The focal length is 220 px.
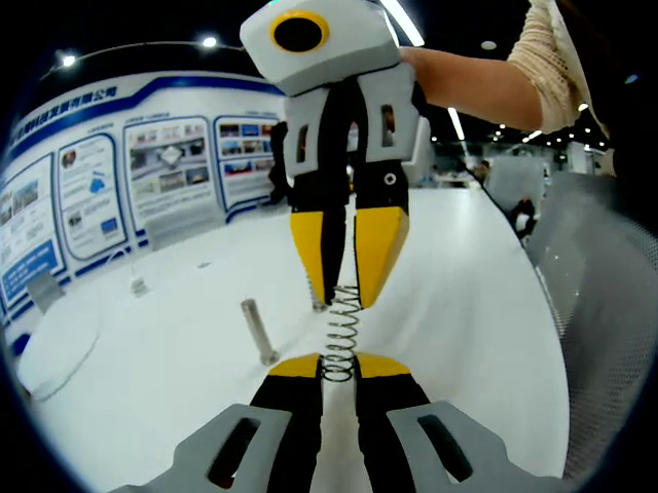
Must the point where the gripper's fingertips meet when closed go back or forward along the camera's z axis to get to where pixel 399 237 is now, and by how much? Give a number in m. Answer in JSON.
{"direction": "back", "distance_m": 0.025}

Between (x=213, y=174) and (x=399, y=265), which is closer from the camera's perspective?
(x=399, y=265)

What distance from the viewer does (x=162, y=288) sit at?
0.34 metres

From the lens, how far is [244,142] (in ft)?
6.88

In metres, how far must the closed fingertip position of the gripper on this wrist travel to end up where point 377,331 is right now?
0.08

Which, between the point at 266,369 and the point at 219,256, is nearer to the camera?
the point at 266,369

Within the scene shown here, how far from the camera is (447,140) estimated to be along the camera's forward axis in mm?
3590

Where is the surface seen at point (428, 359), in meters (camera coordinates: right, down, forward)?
(0.073, 0.083, 0.140)

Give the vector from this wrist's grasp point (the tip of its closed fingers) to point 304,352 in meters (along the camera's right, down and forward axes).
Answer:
(-0.027, 0.027, 0.054)

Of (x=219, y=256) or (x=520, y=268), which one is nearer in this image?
(x=520, y=268)

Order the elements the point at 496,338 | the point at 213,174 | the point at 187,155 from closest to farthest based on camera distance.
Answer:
the point at 496,338, the point at 187,155, the point at 213,174

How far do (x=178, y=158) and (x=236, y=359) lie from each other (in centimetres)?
220.0

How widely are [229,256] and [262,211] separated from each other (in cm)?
61.1

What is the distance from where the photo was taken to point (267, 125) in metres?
2.29

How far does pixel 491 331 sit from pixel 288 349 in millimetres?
183

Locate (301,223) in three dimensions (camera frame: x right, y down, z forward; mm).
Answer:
(-16, -15, 110)

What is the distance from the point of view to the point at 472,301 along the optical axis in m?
0.20

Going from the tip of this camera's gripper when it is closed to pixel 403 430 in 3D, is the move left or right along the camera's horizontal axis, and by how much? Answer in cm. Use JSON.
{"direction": "right", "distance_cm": 1.7}

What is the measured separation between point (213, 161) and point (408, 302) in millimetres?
2316

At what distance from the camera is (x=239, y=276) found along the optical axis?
350 mm

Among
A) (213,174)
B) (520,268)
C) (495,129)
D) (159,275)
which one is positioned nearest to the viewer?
(520,268)

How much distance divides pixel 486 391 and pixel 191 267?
0.56 meters

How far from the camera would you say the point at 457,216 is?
0.57 metres

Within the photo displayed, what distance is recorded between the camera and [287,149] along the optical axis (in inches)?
4.66

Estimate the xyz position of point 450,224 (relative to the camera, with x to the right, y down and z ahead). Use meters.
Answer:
(0.300, -0.070, 0.495)

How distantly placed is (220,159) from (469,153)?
14.402 feet

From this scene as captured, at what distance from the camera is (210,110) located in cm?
167.8
